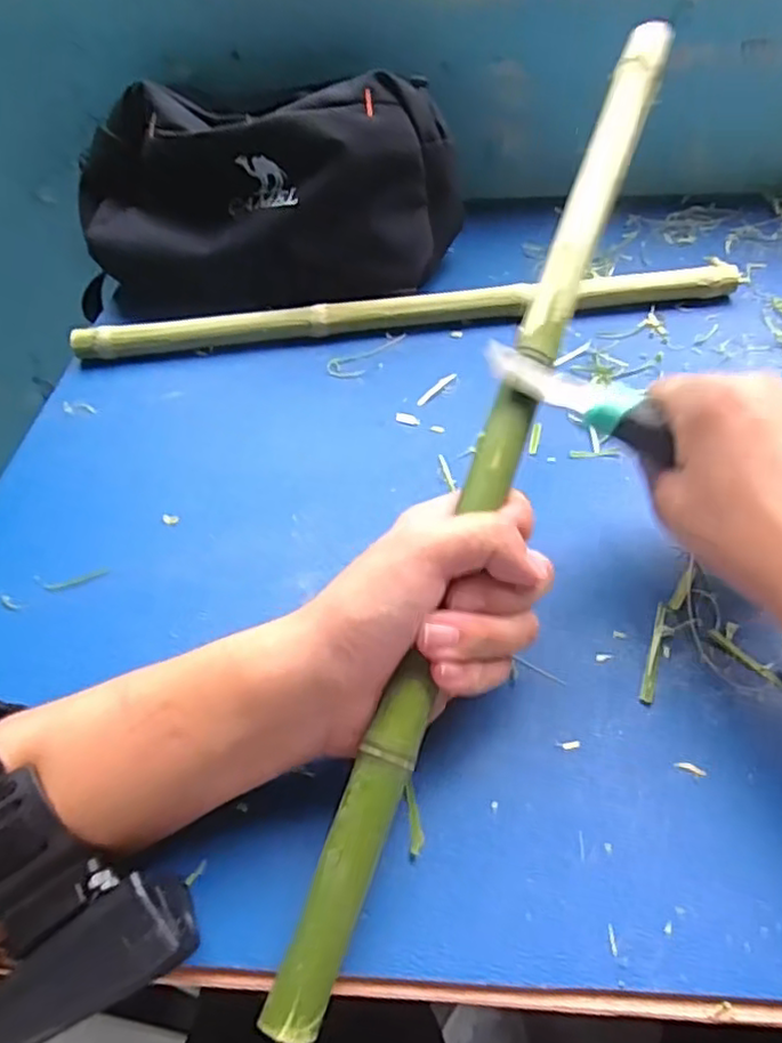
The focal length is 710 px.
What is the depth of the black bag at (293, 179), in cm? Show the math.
Endpoints: (77, 202), (456, 185)
Actual size ≈ 27.8 cm
Size in the image = √((456 − 77)² + (202 − 185)²) = 379 px
Depth = focal length × actual size / size in the image = 710 × 27.8 / 379 = 52.1 cm
